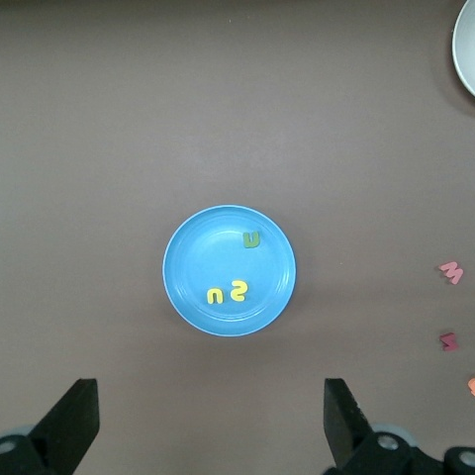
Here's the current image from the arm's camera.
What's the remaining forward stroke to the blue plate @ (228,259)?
42 cm.
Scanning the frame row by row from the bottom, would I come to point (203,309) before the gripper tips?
No.
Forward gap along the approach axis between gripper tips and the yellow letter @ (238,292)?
42 cm.
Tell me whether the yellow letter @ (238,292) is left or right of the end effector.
Right.
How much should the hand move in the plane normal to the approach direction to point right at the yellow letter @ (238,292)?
Right: 1 cm / down: 5 cm.
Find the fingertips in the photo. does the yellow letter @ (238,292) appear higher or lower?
Higher.
